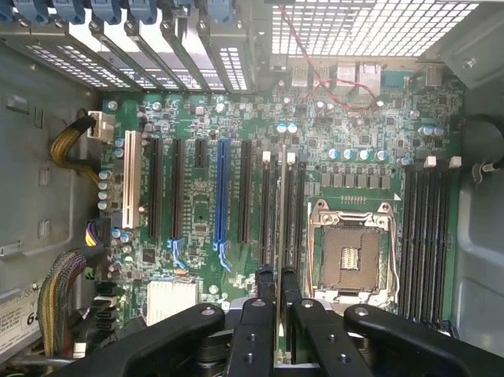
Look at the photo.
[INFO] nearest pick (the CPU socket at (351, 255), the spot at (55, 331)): The spot at (55, 331)
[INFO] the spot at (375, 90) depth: 24.0 centimetres
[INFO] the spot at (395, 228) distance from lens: 26.9 centimetres
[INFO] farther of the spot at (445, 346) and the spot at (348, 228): The spot at (348, 228)
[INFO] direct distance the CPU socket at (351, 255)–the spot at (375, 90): 13.9 centimetres
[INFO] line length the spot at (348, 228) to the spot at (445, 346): 19.2 centimetres
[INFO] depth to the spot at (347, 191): 27.2 centimetres
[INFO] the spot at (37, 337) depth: 22.9 centimetres
